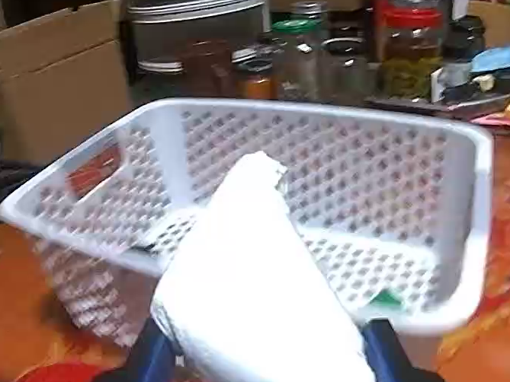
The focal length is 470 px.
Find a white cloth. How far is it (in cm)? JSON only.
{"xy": [244, 301], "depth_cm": 11.5}
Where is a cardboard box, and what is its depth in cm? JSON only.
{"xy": [53, 71], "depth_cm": 58.5}
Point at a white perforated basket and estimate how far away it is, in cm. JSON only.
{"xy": [388, 198], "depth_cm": 37.9}
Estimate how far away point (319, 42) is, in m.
0.600
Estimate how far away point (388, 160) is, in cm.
36.4
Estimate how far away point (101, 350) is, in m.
0.340
